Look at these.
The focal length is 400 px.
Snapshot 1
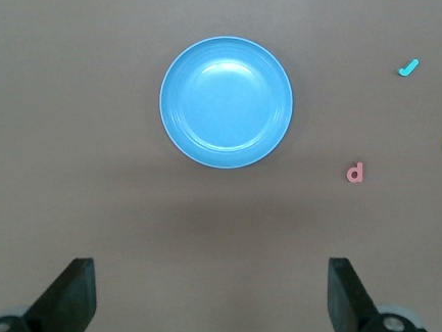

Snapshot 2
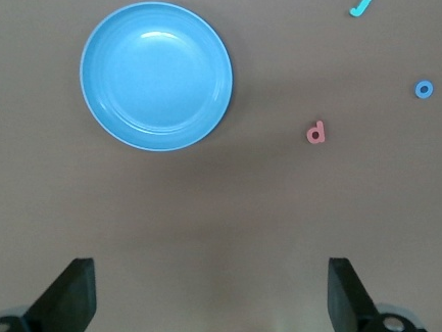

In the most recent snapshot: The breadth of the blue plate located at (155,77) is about twenty centimetres.
